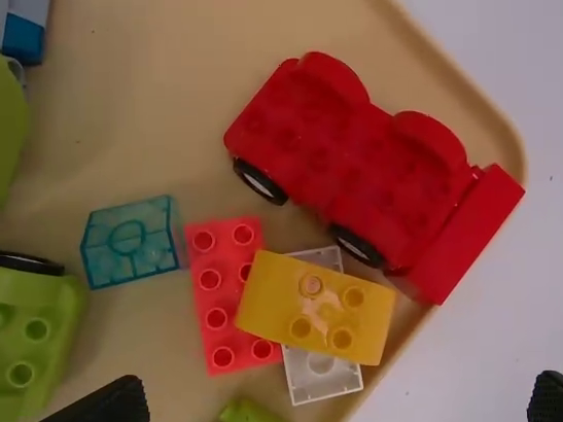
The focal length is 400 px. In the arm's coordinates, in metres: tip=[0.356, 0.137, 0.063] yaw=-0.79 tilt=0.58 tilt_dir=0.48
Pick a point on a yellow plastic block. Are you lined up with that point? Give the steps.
Yellow plastic block: pixel (312, 308)
Going straight down, the gripper lands at: (311, 357)
Error right in the picture ≈ 0.001 m
Error up in the picture ≈ 0.019 m
Picture right, in the arm's axes = (cos(yaw), sin(yaw)) = (cos(-0.79), sin(-0.79)) = (0.704, -0.710)
Picture up, in the arm's axes = (-sin(yaw), cos(yaw)) = (0.710, 0.704)
Move = error right * picture right + error up * picture up = 0.001 * (0.704, -0.710) + 0.019 * (0.710, 0.704) = (0.014, 0.013) m
New position = tip + move = (0.356, 0.137) + (0.014, 0.013) = (0.370, 0.150) m
Length of the move = sqrt(0.014^2 + 0.013^2) = 0.019 m
Lined up (within 0.02 m)? 0.019 < 0.02, so yes
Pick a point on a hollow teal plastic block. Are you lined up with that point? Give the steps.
Hollow teal plastic block: pixel (131, 242)
Going straight down, the gripper lands at: (311, 357)
Error right in the picture ≈ -0.066 m
Error up in the picture ≈ 0.043 m
Picture right, in the arm's axes = (cos(yaw), sin(yaw)) = (cos(-0.79), sin(-0.79)) = (0.704, -0.710)
Picture up, in the arm's axes = (-sin(yaw), cos(yaw)) = (0.710, 0.704)
Move = error right * picture right + error up * picture up = -0.066 * (0.704, -0.710) + 0.043 * (0.710, 0.704) = (-0.016, 0.077) m
New position = tip + move = (0.356, 0.137) + (-0.016, 0.077) = (0.340, 0.214) m
Length of the move = sqrt((-0.016)^2 + 0.077^2) = 0.079 m
Lined up (within 0.02 m)? 0.079 >= 0.02, so no
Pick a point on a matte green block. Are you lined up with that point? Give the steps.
Matte green block: pixel (42, 306)
Going straight down, the gripper lands at: (311, 357)
Error right in the picture ≈ -0.096 m
Error up in the picture ≈ 0.020 m
Picture right, in the arm's axes = (cos(yaw), sin(yaw)) = (cos(-0.79), sin(-0.79)) = (0.704, -0.710)
Picture up, in the arm's axes = (-sin(yaw), cos(yaw)) = (0.710, 0.704)
Move = error right * picture right + error up * picture up = -0.096 * (0.704, -0.710) + 0.020 * (0.710, 0.704) = (-0.053, 0.082) m
New position = tip + move = (0.356, 0.137) + (-0.053, 0.082) = (0.303, 0.219) m
Length of the move = sqrt((-0.053)^2 + 0.082^2) = 0.098 m
Lined up (within 0.02 m)? 0.098 >= 0.02, so no
